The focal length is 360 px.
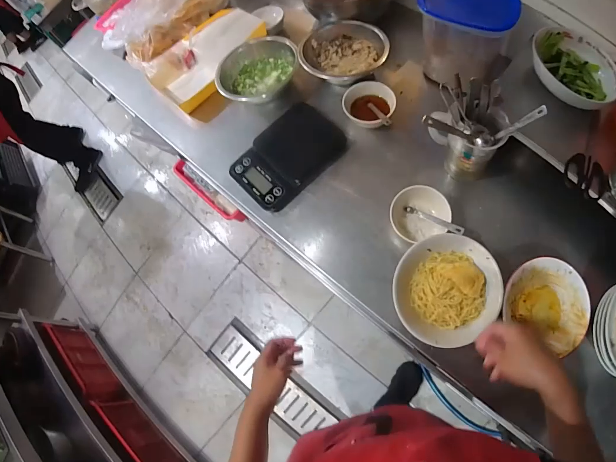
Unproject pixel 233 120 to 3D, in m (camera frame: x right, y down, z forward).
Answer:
(-0.154, -0.227, 0.710)

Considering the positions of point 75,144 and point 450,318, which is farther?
point 75,144

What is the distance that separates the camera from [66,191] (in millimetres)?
1925

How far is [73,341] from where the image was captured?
1.307 metres

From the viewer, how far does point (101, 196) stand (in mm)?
1850

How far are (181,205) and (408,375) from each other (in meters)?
1.281

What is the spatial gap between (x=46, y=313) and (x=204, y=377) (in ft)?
3.765

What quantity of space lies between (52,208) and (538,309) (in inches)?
98.26

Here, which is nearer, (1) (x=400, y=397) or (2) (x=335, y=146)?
(2) (x=335, y=146)

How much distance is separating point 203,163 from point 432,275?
1.535ft

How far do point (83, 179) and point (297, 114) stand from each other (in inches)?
73.14

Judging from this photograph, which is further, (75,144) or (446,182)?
(75,144)

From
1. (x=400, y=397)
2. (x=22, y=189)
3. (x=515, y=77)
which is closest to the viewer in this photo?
(x=515, y=77)

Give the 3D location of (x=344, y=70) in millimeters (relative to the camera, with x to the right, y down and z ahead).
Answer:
(67, -323, 677)

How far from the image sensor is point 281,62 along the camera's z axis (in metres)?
0.706

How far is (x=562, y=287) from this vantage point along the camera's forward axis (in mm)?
460

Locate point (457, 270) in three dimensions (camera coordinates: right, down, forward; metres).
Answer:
(0.211, 0.055, 0.479)

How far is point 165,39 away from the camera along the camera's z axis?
801 millimetres

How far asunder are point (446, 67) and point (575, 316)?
495 millimetres

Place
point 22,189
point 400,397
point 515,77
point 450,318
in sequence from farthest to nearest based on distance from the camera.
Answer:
point 22,189 → point 400,397 → point 515,77 → point 450,318

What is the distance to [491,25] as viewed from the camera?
0.459 metres

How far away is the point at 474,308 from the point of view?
18.58 inches

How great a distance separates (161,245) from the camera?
64.35 inches
